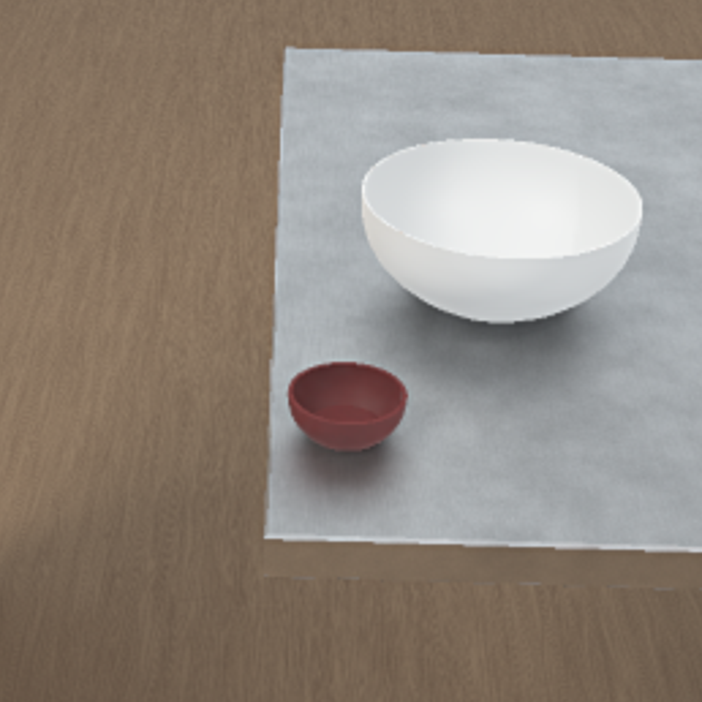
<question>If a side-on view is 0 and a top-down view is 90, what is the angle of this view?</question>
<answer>30°</answer>
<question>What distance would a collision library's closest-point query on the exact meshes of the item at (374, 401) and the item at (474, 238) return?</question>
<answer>8.8 centimetres</answer>
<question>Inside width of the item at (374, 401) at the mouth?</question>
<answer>6.6 centimetres</answer>
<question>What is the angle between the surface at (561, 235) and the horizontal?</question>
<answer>44°</answer>
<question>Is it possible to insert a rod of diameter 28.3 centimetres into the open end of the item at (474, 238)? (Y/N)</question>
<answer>N</answer>
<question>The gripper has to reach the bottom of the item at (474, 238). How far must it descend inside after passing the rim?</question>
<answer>6.9 centimetres</answer>
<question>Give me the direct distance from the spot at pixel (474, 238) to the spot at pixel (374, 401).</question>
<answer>23.8 centimetres</answer>
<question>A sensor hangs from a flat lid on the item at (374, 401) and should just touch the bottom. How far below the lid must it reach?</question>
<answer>2.4 centimetres</answer>
